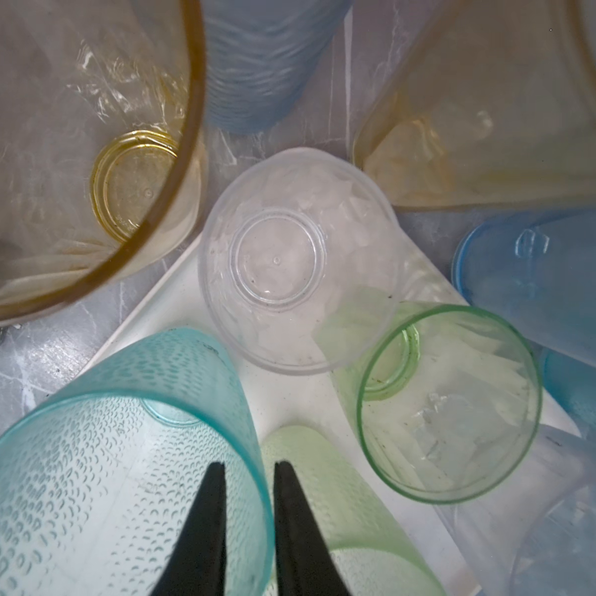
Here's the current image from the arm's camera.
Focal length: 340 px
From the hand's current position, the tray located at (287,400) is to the right.
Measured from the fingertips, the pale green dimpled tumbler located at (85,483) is 7.5 centimeters away.
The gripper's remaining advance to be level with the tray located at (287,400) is 9.2 centimeters.
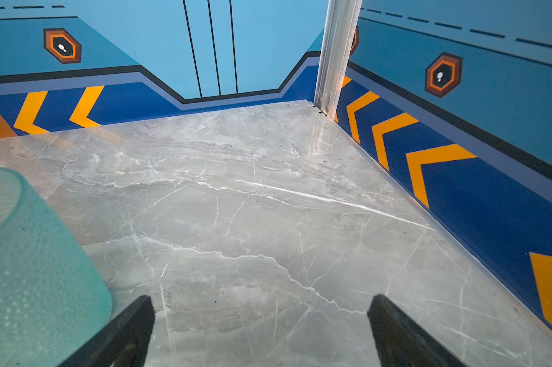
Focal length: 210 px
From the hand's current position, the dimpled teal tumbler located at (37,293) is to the left.
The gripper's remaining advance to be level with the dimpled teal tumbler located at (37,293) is 1.2 centimeters.
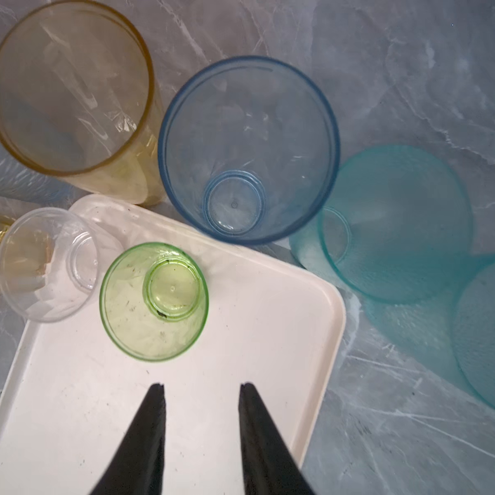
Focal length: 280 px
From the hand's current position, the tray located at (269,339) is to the right.
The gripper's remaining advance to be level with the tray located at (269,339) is 12.6 centimeters.
